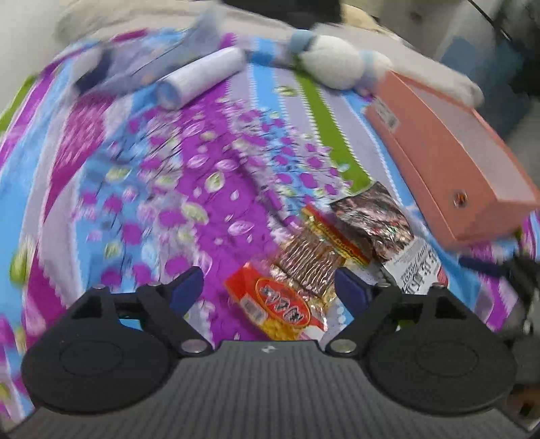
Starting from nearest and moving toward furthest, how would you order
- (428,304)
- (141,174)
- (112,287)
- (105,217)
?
(428,304) → (112,287) → (105,217) → (141,174)

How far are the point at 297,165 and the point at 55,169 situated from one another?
12.45 inches

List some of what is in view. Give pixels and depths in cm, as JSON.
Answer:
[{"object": "white plush toy", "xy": [334, 68], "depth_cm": 45.0}, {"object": "white tube", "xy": [199, 81], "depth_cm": 34.5}, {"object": "pink box", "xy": [449, 162], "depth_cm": 27.6}, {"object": "shrimp flavor bag", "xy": [388, 233], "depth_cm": 24.4}]

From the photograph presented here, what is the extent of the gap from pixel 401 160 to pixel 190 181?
1.065 feet

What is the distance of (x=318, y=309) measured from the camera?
0.212 metres

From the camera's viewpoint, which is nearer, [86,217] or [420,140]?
[86,217]

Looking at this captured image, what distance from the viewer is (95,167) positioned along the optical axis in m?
0.212

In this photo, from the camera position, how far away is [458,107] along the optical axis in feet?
1.469

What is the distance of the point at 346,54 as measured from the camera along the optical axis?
440 millimetres

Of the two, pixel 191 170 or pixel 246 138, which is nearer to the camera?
pixel 191 170

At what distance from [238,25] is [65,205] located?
22.65 inches

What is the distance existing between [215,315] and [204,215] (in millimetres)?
104

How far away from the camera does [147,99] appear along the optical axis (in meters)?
0.324

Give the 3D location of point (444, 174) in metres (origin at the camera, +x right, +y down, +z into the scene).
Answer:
(0.241, -0.052, 0.287)

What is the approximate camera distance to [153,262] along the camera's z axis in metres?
0.202

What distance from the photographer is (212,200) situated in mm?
260

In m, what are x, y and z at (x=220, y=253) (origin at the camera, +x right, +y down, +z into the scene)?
(-0.045, 0.038, 0.228)

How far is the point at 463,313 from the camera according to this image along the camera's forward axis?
65 millimetres
